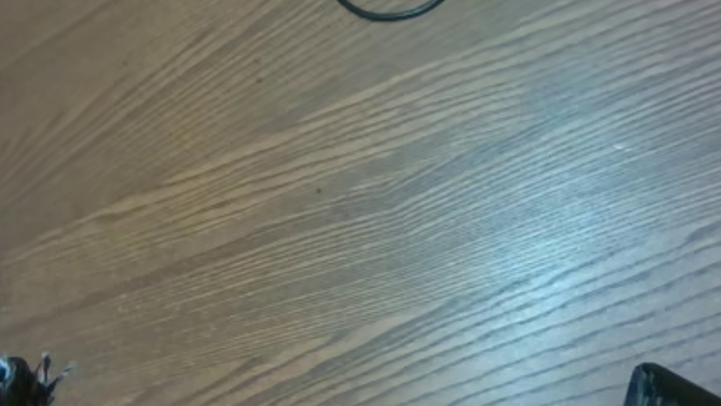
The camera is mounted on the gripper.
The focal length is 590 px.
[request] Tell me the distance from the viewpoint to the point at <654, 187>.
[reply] 13.7 inches
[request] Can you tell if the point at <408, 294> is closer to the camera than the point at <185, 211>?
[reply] Yep
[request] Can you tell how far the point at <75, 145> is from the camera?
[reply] 21.9 inches
